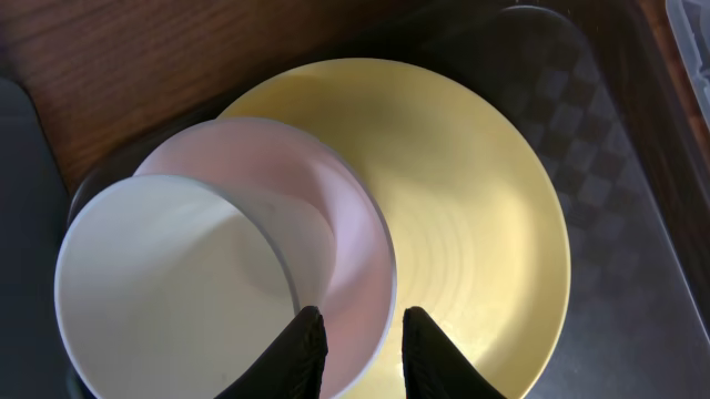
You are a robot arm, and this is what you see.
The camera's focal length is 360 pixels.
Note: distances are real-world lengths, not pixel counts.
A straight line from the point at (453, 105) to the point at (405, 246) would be 6.7 cm long.
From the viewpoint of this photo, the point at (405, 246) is 17.0 cm away.
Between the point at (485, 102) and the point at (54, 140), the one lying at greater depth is the point at (54, 140).
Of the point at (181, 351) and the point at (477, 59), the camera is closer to the point at (181, 351).
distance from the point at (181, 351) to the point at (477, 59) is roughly 17.6 cm
